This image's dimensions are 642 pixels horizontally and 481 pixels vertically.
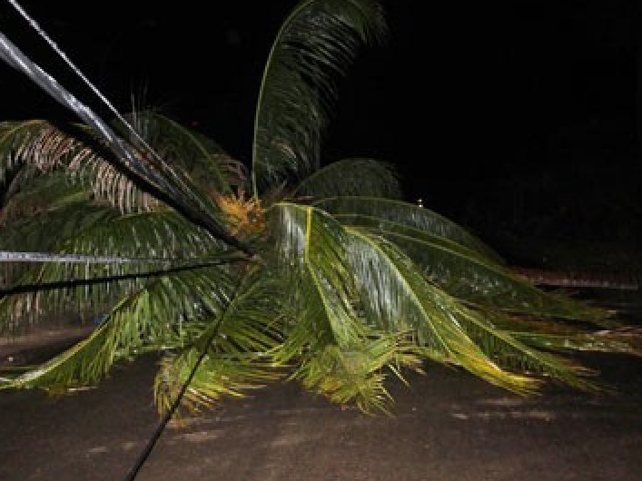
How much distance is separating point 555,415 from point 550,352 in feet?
6.15

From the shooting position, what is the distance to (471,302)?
21.9 feet

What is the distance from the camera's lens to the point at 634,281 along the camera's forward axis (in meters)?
10.8

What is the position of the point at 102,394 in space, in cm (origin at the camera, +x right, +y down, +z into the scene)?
(-177, 123, 508)

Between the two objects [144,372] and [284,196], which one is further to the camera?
[284,196]

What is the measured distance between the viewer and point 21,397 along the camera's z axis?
16.5ft

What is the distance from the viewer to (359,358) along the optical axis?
16.1ft

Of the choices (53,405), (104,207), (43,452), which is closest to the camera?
(43,452)

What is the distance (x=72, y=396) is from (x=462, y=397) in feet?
10.2

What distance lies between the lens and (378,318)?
5.72m

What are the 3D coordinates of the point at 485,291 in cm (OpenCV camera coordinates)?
(186, 57, 707)

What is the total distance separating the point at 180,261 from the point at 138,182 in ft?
4.72

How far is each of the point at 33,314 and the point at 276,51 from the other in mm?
3793

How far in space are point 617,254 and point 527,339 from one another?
1223 centimetres

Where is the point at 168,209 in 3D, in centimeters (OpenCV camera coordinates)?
(-153, -32, 618)

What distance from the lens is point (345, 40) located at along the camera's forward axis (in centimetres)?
690

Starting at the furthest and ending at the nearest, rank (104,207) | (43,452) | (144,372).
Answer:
(104,207) → (144,372) → (43,452)

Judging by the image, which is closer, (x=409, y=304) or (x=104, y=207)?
(x=409, y=304)

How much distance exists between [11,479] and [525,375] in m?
3.86

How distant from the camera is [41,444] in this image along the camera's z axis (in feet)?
13.5

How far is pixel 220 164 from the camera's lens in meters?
7.56

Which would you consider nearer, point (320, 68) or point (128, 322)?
point (128, 322)

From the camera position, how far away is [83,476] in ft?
12.0
